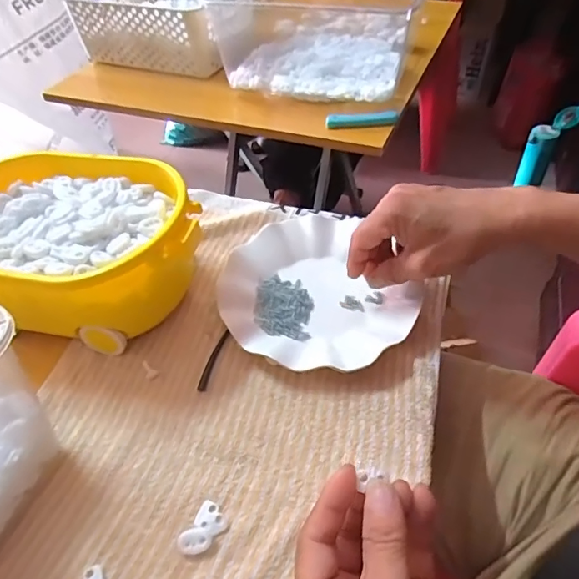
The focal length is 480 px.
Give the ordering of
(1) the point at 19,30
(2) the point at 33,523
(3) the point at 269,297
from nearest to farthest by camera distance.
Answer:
(2) the point at 33,523, (3) the point at 269,297, (1) the point at 19,30

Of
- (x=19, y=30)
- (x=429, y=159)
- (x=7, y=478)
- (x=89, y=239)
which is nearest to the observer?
(x=7, y=478)

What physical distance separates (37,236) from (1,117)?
1.133 meters

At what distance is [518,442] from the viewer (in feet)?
1.315

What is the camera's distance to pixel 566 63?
1.387 metres

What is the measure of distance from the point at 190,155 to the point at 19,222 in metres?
1.268

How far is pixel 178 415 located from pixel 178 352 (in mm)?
61

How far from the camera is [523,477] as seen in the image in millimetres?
396

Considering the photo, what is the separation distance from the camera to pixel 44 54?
1186 millimetres

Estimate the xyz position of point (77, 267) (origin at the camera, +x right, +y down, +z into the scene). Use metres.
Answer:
(-0.169, -0.018, 0.385)

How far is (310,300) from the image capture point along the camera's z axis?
45.5 centimetres

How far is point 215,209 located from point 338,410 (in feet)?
0.974

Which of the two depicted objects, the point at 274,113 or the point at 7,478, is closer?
the point at 7,478

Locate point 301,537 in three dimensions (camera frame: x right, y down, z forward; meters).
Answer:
(0.006, 0.133, 0.259)

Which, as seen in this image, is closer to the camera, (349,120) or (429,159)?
(349,120)

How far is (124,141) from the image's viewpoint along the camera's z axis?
1625 millimetres

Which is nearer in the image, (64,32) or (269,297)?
(269,297)

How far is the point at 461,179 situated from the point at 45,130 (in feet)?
4.002

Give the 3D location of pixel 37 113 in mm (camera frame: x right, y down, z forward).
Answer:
(-660, -461, 1267)

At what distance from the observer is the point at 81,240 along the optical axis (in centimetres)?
39.9

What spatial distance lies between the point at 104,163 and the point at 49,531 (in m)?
0.320

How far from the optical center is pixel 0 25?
1.120m

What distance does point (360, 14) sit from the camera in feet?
3.117
